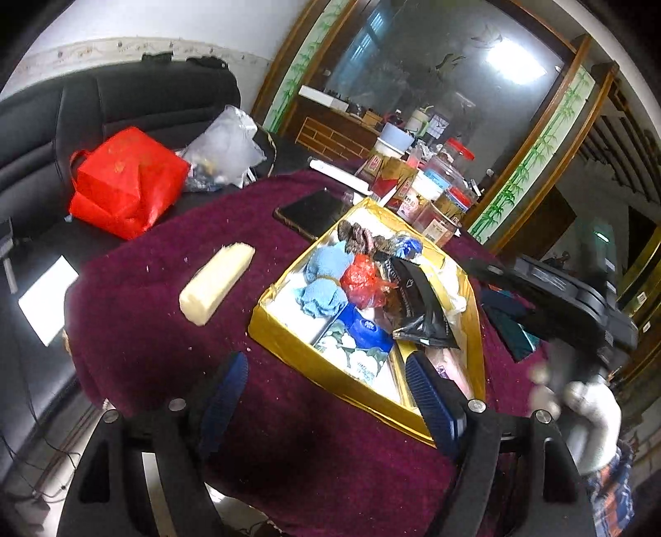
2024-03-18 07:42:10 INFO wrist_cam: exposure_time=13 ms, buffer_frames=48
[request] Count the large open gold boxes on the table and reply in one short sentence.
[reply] There is one large open gold box on the table.
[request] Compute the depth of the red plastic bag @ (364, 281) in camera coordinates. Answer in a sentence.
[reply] I'd estimate 0.245m.
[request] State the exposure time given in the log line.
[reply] 13 ms
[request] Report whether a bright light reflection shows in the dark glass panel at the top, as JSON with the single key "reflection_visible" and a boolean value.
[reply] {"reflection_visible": true}
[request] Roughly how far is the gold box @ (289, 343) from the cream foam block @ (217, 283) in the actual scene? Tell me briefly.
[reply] Estimated: 0.072m.
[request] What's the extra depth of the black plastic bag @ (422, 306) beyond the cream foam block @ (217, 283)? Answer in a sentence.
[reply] I'd say 0.037m.
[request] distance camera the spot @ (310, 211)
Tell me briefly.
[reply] Somewhere near 0.347m.
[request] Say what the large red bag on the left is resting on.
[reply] The large red bag is resting on the black sofa.
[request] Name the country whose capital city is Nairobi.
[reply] Kenya
